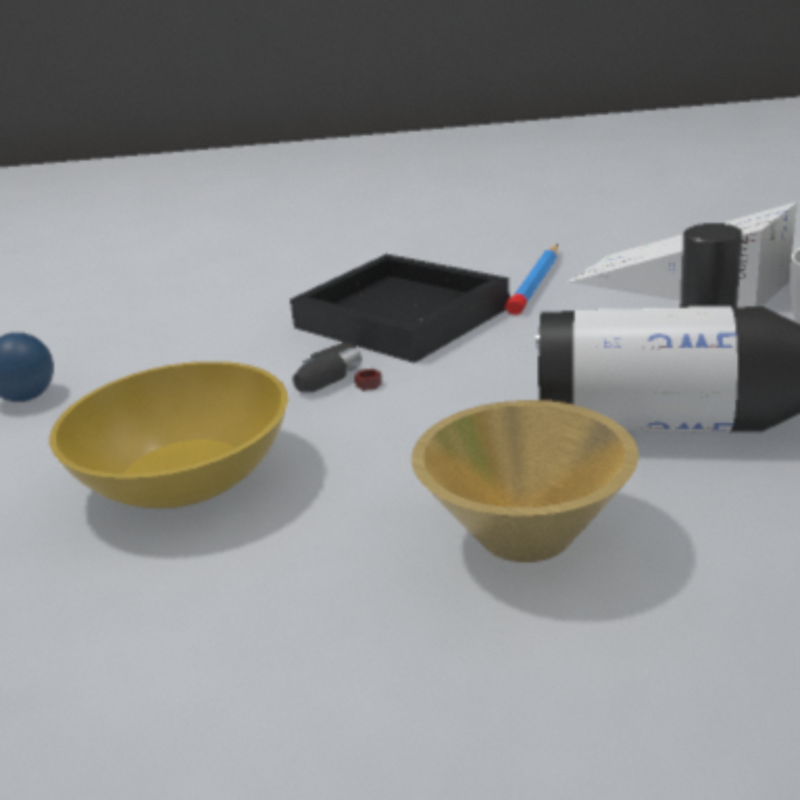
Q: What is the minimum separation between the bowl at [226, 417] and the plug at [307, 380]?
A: 1.5 inches
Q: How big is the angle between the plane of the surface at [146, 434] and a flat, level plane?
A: 42°
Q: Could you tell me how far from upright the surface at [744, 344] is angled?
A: 49°
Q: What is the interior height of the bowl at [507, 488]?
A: 1.4 inches
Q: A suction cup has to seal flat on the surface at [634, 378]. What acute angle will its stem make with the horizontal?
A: 19°
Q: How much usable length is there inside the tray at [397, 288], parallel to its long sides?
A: 3.3 inches
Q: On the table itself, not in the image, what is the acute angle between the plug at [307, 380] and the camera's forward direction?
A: 50°
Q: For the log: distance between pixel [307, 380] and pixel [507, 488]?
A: 5.8 inches
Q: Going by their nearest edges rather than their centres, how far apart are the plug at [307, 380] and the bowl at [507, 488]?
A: 4.9 inches
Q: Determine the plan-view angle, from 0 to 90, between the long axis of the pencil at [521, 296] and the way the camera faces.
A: 24°
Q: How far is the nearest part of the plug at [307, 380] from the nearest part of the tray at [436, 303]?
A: 0.8 inches
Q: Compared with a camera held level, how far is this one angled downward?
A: 28°
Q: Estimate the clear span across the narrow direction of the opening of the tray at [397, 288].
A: 2.9 inches
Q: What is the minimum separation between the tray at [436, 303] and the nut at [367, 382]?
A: 1.0 inches
